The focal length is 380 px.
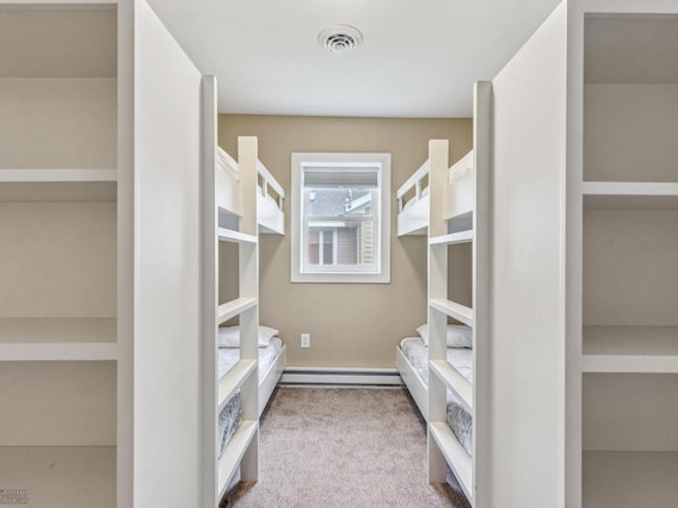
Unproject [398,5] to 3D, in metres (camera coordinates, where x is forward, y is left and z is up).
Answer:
(1.98, -0.31, 1.28)

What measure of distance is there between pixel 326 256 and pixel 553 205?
288 cm

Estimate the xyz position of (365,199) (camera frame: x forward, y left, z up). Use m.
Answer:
(3.66, -0.26, 0.52)

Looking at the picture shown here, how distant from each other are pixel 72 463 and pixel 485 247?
1.32 m

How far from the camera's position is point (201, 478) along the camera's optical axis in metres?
1.24

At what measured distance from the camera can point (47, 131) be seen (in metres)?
1.06

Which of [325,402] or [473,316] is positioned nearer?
[473,316]

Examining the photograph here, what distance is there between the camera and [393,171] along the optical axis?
3520mm

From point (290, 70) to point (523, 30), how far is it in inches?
57.6

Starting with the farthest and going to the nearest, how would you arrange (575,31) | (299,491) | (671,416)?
(299,491) > (671,416) > (575,31)

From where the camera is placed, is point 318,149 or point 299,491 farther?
point 318,149

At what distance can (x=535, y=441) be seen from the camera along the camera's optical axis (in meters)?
0.92

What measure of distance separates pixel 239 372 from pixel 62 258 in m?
0.87

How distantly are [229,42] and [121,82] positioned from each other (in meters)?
1.78

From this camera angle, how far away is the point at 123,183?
0.80 m

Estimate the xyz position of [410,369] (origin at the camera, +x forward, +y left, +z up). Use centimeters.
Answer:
(278, -51, -83)

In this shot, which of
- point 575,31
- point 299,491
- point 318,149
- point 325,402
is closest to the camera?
point 575,31

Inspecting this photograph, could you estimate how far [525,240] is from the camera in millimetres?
984

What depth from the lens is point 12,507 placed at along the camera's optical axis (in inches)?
36.7

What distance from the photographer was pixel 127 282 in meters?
0.80

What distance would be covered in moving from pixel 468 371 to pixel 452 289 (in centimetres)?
149

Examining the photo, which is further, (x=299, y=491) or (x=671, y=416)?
(x=299, y=491)

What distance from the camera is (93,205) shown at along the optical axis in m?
1.08
